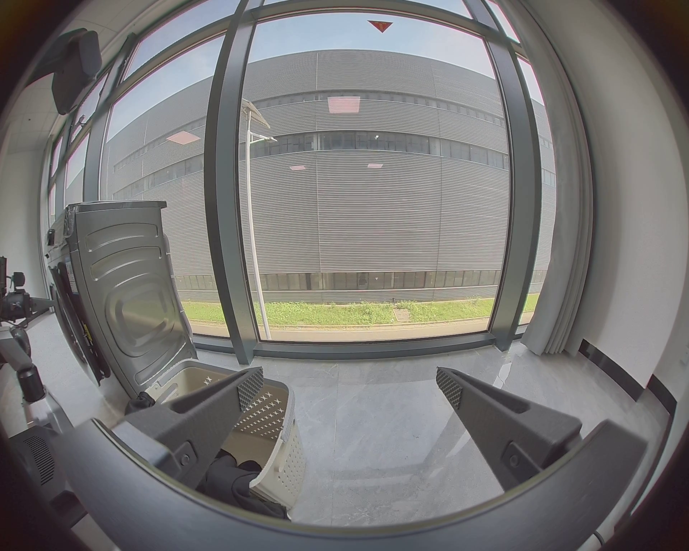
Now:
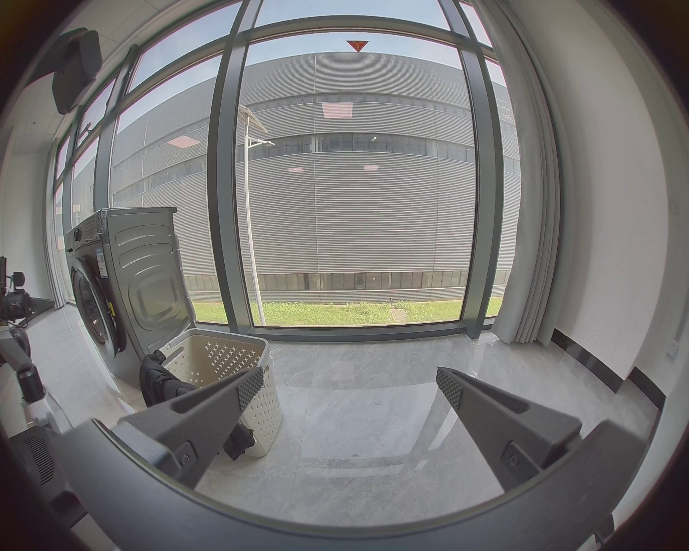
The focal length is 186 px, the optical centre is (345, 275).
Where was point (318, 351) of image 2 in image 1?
[338, 371]
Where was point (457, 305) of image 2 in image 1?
[485, 315]
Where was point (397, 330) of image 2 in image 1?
[425, 343]
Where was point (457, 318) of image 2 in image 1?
[484, 328]
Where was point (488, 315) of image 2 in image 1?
[519, 326]
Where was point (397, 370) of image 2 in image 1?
[431, 392]
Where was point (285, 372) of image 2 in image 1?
[302, 399]
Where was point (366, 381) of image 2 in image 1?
[399, 409]
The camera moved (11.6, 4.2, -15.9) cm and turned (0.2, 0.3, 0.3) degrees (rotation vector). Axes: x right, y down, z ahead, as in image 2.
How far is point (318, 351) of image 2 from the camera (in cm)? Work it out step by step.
In image 1: (338, 371)
Lens distortion: too large to triangulate
Depth ≈ 101.4 cm
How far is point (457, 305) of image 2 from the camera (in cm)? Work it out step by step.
In image 1: (485, 315)
Lens distortion: too large to triangulate
Depth ≈ 114.2 cm
